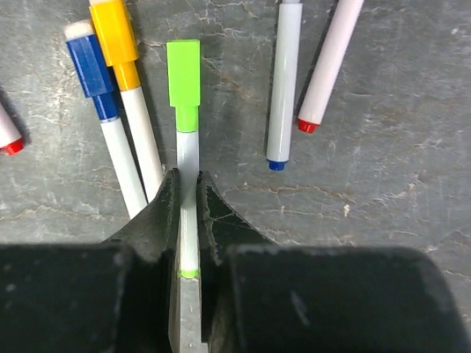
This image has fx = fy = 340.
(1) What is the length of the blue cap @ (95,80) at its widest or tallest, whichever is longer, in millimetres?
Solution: ~35 millimetres
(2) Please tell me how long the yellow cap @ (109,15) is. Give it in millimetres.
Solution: ~34 millimetres
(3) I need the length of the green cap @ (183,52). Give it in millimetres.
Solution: ~35 millimetres
